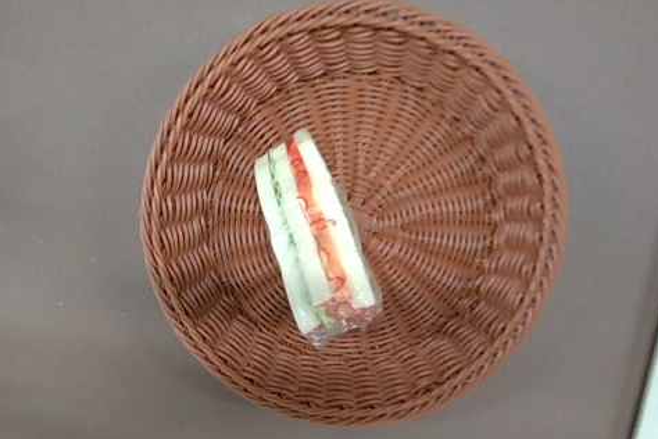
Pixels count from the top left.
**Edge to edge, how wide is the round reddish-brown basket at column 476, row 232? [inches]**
It measures about 11.4 inches.

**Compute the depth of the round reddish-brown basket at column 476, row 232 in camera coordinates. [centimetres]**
Maybe 40.8 centimetres.

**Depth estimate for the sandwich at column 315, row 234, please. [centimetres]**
Depth: 32.8 centimetres.

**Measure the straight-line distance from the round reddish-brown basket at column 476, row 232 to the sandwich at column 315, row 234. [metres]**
I'd say 0.147 metres.

